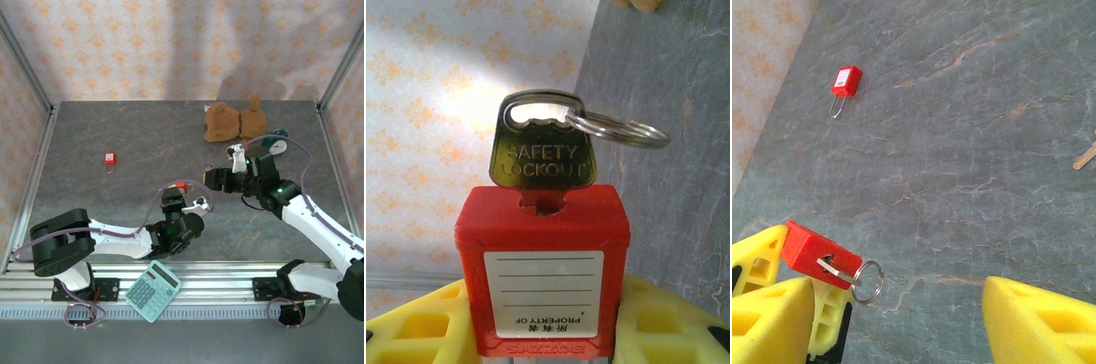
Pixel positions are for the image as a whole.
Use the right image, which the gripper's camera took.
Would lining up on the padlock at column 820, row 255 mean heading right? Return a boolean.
false
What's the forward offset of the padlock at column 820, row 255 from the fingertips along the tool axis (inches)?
about 2.2 in
